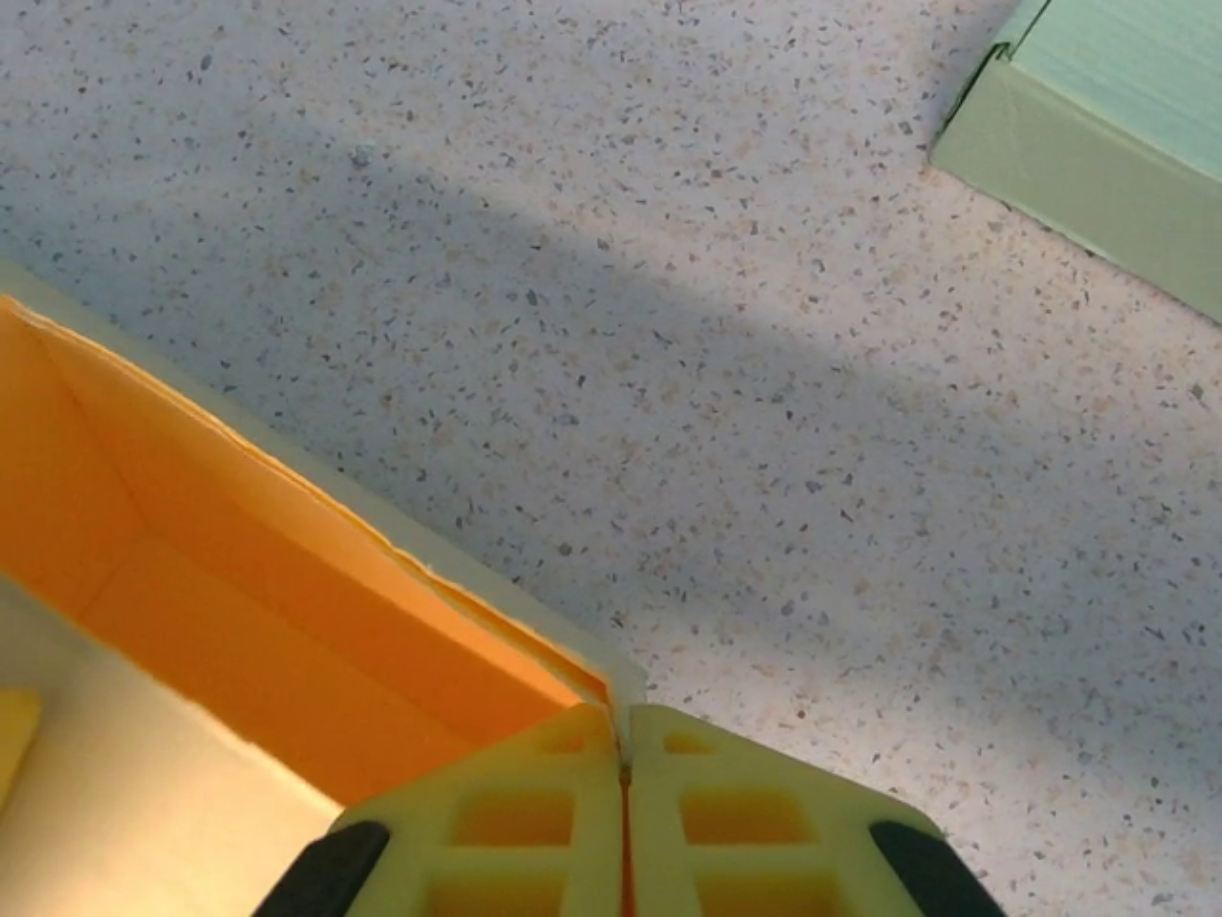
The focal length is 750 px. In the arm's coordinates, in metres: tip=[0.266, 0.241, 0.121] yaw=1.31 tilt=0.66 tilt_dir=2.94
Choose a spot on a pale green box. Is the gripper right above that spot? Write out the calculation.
Pale green box: pixel (1083, 123)
Spot straight below the gripper: (642, 677)
Offset right in the image ≈ 0.112 m
Offset up in the image ≈ 0.133 m
Image right, in the arm's axes = (cos(yaw), sin(yaw)) = (cos(1.31), sin(1.31)) = (0.258, 0.966)
Image up, in the arm's axes = (-sin(yaw), cos(yaw)) = (-0.966, 0.258)
Move = offset right × image right + offset up × image up = 0.112 × (0.258, 0.966) + 0.133 × (-0.966, 0.258) = (-0.100, 0.143) m
New position = tip + move = (0.266, 0.241) + (-0.100, 0.143) = (0.166, 0.384) m
Distance to move = √((-0.100)² + 0.143²) = 0.174 m
Lined up (within 0.02 m)? 0.174 ≥ 0.02, so no
